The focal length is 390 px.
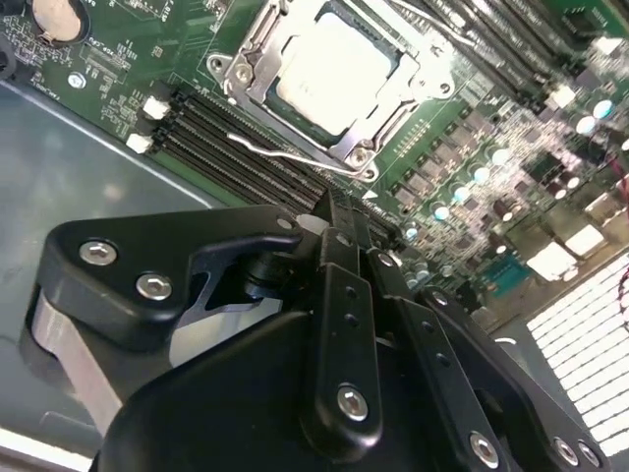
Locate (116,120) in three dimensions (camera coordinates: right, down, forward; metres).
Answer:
(-0.100, -0.058, 0.198)

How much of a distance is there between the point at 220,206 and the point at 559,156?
18.5cm

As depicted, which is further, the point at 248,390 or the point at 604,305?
the point at 604,305

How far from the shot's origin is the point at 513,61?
0.178 metres

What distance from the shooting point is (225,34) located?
17.6cm

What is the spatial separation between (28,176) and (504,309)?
9.92 inches

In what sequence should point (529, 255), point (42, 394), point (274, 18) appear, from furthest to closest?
point (529, 255), point (274, 18), point (42, 394)

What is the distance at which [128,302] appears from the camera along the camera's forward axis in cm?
6.5

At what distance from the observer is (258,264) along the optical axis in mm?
106

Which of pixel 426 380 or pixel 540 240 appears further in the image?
pixel 540 240

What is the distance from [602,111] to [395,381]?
0.596 feet

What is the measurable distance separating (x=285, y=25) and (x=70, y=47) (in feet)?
0.336

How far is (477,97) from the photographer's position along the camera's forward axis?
0.189 m

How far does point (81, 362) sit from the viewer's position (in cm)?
6.7

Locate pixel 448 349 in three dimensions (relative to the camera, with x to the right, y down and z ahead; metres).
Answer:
(0.031, 0.026, 0.088)

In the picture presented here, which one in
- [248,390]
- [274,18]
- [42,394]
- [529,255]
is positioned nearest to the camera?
[248,390]

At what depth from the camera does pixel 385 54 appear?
17.4 centimetres

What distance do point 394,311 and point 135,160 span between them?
16.5 centimetres

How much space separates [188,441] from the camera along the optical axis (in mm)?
53

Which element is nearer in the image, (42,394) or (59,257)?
(59,257)

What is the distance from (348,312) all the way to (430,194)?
0.150 metres

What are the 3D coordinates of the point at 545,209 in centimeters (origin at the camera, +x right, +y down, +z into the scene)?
(13.3, -1.4, 22.1)

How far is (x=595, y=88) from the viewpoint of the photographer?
0.185 metres
